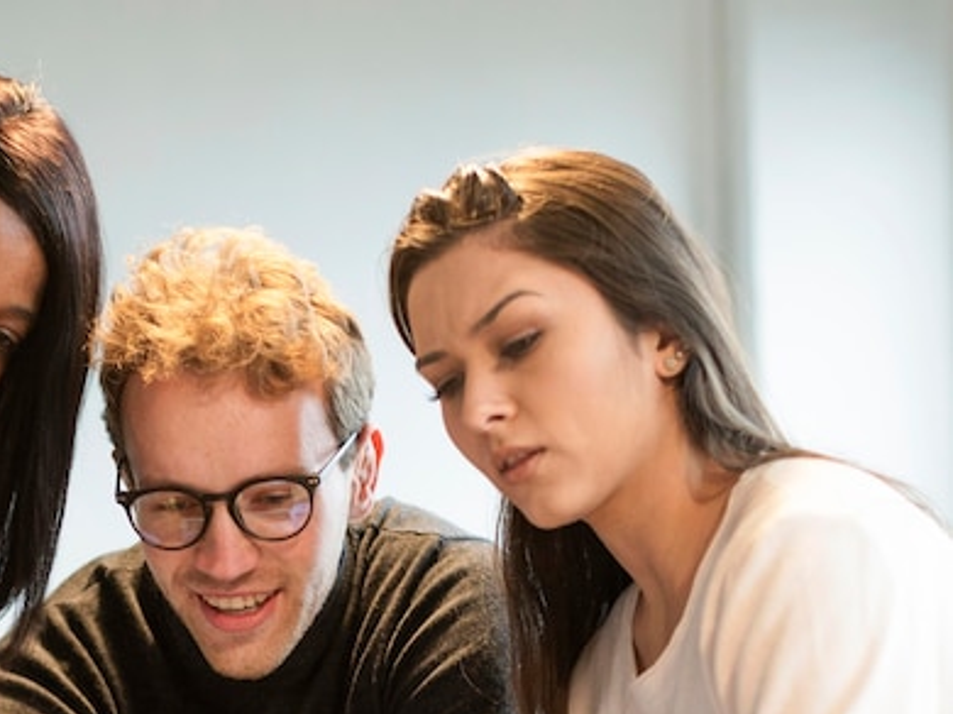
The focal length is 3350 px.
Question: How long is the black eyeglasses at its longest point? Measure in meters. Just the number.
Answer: 0.16

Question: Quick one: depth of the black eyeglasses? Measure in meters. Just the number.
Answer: 2.12

